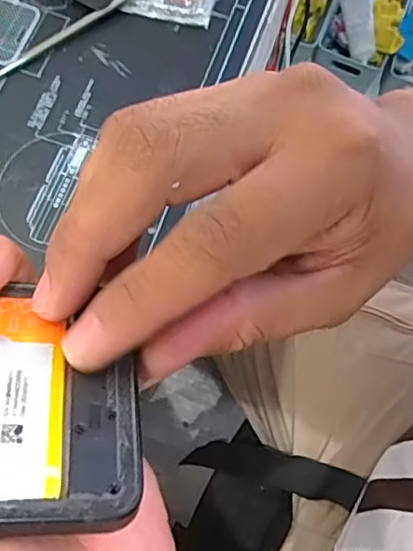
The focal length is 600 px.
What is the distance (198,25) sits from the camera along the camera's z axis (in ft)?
1.189

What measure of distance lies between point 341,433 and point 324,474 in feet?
0.113

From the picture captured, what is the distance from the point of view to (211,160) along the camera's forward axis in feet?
0.524

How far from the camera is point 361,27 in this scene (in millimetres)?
894

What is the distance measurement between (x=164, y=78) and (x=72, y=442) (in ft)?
0.842

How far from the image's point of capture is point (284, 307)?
17.9 cm

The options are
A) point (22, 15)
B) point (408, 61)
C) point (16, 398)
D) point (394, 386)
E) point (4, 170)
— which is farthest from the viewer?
point (408, 61)

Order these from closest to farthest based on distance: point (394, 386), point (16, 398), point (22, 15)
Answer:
point (16, 398) → point (22, 15) → point (394, 386)

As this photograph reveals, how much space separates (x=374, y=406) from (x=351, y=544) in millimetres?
144

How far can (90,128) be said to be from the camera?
336mm

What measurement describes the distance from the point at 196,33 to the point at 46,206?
0.143 meters

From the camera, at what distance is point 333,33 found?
3.088ft

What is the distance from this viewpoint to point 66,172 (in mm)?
326

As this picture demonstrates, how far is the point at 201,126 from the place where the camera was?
6.13 inches

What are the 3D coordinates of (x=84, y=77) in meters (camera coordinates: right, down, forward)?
(-0.071, -0.114, 0.348)

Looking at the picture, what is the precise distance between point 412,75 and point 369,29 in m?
0.093

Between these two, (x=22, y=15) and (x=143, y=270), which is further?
(x=22, y=15)

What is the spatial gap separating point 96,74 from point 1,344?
0.759 feet

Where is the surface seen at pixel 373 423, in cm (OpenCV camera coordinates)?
(13.0, 11.6, 46.4)

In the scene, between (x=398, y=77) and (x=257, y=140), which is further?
(x=398, y=77)

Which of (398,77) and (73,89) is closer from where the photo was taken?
(73,89)

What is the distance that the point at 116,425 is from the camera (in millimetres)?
152

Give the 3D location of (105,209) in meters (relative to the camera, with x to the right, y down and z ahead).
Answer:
(-0.026, -0.017, 0.155)
